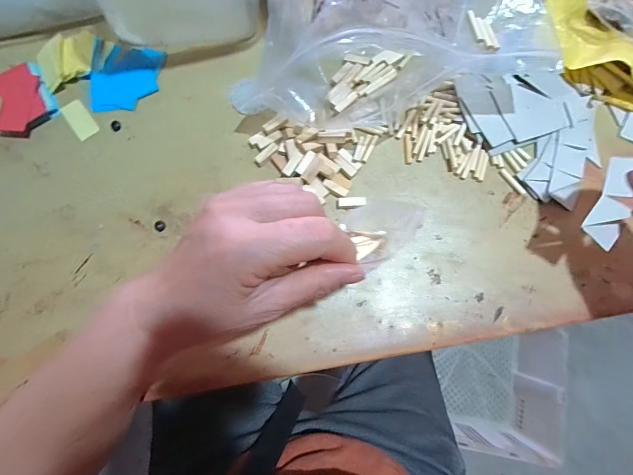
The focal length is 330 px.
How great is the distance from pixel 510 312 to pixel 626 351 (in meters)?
1.011

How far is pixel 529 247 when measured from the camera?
307mm

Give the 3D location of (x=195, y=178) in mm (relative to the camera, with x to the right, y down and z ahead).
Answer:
(-115, -56, 318)

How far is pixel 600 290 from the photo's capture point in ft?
0.975

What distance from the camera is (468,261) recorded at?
0.303 meters

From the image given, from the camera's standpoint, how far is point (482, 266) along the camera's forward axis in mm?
302

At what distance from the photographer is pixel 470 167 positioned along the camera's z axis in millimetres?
319

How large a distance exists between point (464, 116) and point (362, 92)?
3.99 inches

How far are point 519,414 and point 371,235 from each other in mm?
982

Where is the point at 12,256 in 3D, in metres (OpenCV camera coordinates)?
(-0.267, 0.017, 0.294)

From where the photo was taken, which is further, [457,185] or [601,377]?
[601,377]

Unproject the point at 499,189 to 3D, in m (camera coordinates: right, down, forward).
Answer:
(0.174, -0.045, 0.318)

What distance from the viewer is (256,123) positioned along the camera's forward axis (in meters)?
0.339

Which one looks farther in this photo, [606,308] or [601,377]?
[601,377]

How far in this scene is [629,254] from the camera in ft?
1.000

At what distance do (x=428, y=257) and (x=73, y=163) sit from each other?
348 mm

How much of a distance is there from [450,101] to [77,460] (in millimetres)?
412

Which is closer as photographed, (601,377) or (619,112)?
(619,112)

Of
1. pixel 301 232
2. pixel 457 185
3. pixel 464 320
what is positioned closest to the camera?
pixel 301 232

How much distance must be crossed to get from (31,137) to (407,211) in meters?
0.377

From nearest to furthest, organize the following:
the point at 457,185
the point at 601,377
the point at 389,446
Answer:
1. the point at 457,185
2. the point at 389,446
3. the point at 601,377

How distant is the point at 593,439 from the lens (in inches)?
40.03

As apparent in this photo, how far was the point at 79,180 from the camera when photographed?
1.048 ft
